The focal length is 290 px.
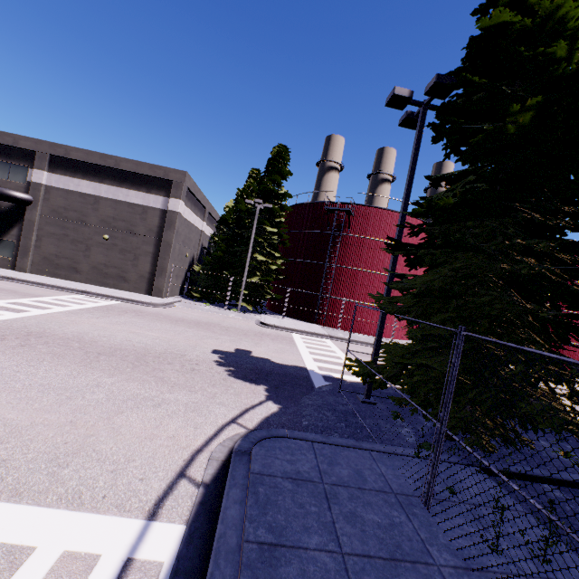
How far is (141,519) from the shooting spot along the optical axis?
151 inches

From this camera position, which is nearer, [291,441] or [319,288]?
[291,441]

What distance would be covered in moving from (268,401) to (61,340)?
768 centimetres

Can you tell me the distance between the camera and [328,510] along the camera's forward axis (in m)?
4.26

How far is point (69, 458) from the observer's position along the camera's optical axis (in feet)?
15.3

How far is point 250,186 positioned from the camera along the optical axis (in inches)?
1314

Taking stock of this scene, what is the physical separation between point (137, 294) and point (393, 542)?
24738 mm

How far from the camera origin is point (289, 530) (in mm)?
3785

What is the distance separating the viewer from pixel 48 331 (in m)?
10.8

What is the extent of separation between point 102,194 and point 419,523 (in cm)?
2896

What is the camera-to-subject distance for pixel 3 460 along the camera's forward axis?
14.3 feet

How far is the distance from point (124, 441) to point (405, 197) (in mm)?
9870

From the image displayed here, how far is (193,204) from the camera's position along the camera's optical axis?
28.7 meters

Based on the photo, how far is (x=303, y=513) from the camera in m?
4.12

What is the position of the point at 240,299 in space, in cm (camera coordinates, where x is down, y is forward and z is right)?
(94, 2617, -446)

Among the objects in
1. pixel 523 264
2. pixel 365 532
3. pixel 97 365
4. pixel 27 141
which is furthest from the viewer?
pixel 27 141

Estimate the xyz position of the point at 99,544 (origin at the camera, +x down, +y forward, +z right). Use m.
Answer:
(3.00, 3.41, -2.23)

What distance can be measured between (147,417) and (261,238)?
76.1ft

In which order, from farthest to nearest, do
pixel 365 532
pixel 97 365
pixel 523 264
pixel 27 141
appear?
pixel 27 141 → pixel 97 365 → pixel 523 264 → pixel 365 532

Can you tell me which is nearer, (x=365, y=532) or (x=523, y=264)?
(x=365, y=532)

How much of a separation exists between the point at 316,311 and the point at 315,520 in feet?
79.7

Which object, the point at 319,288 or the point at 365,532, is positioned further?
the point at 319,288

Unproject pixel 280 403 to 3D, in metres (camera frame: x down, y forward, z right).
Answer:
(3.30, 8.35, -0.27)
